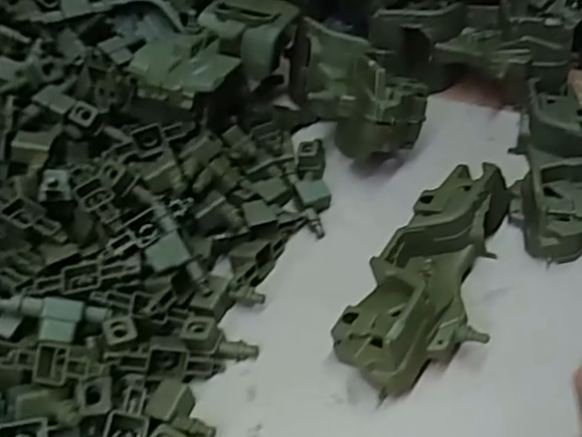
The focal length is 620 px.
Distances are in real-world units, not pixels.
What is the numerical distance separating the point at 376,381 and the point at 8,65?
1.172ft

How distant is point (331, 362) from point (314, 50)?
27.4 cm

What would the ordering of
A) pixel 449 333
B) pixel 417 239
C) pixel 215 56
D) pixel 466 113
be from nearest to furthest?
pixel 449 333 < pixel 417 239 < pixel 215 56 < pixel 466 113

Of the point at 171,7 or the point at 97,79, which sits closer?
the point at 97,79

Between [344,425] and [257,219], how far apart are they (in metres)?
0.161

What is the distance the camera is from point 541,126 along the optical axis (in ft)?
1.483

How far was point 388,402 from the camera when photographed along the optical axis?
0.349 meters

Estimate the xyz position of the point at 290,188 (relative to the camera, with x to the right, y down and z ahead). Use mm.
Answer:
(0, -23, 477)

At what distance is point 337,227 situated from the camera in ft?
1.527

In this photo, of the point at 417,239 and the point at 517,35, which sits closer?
the point at 417,239

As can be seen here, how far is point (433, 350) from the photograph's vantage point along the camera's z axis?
0.351 m

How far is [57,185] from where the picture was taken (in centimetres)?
41.3

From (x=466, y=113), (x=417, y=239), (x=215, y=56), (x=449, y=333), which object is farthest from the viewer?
(x=466, y=113)

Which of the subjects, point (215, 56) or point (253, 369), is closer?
point (253, 369)

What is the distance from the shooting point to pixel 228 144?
0.502m

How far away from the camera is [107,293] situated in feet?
1.278

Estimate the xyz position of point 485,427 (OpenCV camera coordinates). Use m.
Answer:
(0.105, 0.114, 0.325)

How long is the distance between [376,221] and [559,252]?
14.0 centimetres

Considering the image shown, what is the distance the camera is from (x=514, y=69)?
0.501 m

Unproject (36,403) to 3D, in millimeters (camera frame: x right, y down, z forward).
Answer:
(-133, 98, 344)

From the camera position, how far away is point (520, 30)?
0.491 meters

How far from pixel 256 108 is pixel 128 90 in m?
0.101

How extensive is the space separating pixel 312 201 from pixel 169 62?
0.146 meters
